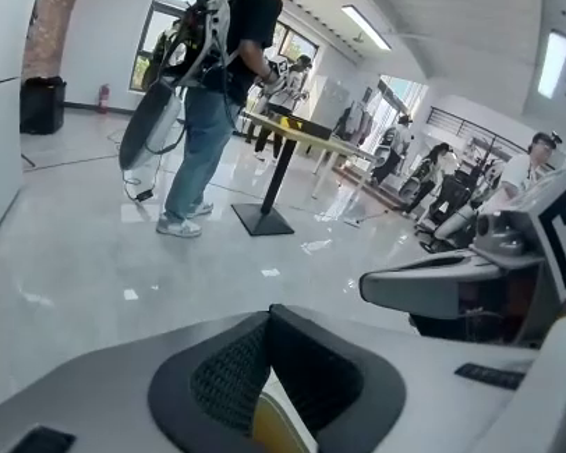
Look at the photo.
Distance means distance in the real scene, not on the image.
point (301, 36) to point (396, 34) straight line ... 192cm
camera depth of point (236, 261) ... 112cm
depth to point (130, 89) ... 239cm
